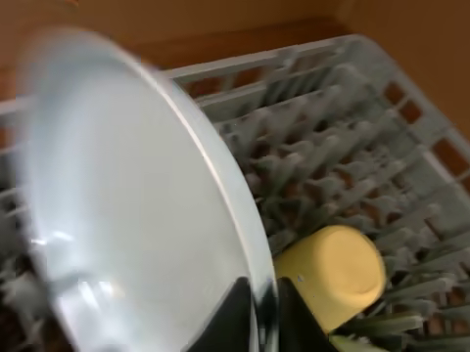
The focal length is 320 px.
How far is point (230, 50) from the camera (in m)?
0.442
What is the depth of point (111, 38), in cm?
35.2
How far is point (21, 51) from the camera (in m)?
0.308
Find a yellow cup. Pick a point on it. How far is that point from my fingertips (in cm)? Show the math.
Where the fingertips would meet: pixel (262, 291), depth ≈ 9.5 cm
Yellow cup: pixel (332, 264), depth ≈ 20.7 cm
Ahead = object depth - fingertip depth = 20.7 - 9.5 = 11.2 cm
Right of the fingertips ≈ 4.5 cm
Down from the fingertips ≈ 2.3 cm
Straight-line distance = √(ahead² + right² + down²) = √(11.2² + 4.5² + 2.3²) = 12.3 cm
